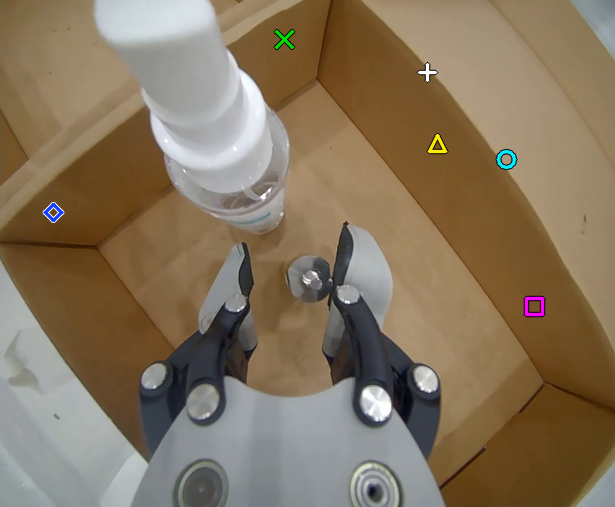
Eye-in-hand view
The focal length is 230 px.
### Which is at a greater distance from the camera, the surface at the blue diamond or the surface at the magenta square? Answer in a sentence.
Measured from the camera, the farther of the surface at the blue diamond and the surface at the magenta square is the surface at the magenta square.

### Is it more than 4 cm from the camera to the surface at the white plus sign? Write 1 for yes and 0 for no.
1

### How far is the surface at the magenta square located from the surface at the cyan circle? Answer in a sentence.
A straight line from the surface at the magenta square to the surface at the cyan circle would be 10.3 cm long.

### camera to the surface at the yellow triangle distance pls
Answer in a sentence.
The camera sees the surface at the yellow triangle at a depth of 12.7 cm.

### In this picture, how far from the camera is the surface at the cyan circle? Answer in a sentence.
The estimated depth of the surface at the cyan circle from the camera is 10.7 cm.

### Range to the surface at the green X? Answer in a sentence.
Relative to the camera, the surface at the green X sits at a depth of 11.8 cm.

